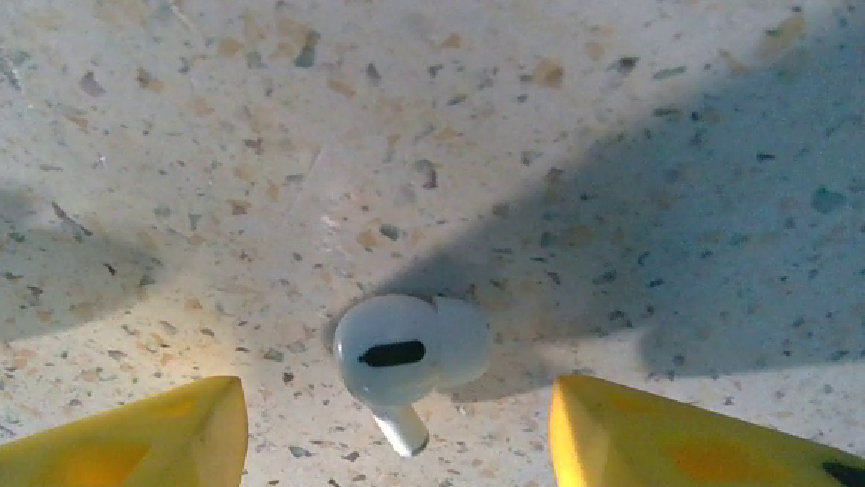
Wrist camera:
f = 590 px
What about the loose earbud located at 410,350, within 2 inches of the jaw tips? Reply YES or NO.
YES
